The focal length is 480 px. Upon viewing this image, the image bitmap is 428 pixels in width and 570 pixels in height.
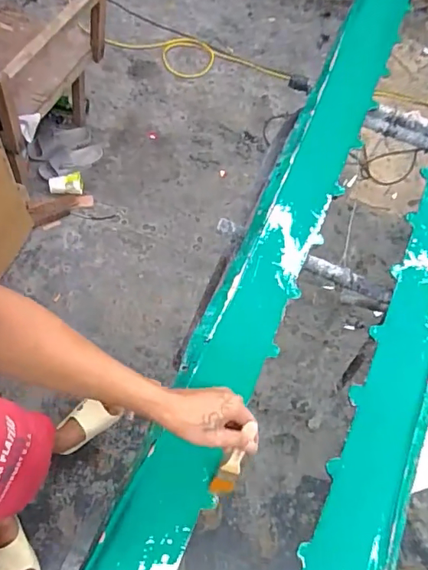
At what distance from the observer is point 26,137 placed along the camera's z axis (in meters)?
1.508

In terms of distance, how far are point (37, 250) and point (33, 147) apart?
18.29 inches

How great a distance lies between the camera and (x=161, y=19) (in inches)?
90.54

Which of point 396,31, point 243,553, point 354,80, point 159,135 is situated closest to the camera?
point 354,80

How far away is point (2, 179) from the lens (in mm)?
1447

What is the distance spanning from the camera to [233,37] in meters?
2.237

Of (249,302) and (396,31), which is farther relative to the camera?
(396,31)

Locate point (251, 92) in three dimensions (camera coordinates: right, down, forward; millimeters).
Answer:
(139, -795, 2098)

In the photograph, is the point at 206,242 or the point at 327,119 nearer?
the point at 327,119

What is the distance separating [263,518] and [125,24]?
2.202m

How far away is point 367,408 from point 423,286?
0.746 ft

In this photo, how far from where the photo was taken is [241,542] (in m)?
1.336

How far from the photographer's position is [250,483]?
1408mm

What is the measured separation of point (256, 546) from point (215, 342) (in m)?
0.879

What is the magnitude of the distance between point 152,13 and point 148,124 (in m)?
0.707

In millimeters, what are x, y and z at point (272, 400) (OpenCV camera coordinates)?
(174, 364, 1529)

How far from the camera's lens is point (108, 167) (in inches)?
72.95

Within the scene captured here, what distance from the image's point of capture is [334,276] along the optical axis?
33.97 inches

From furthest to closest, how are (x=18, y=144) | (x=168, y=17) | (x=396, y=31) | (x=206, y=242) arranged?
(x=168, y=17), (x=206, y=242), (x=18, y=144), (x=396, y=31)

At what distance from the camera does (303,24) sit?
2.334 metres

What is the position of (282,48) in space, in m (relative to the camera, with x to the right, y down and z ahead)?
(0.271, -1.003, 2.178)

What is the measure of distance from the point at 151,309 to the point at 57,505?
66.5cm

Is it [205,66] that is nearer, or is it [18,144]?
[18,144]
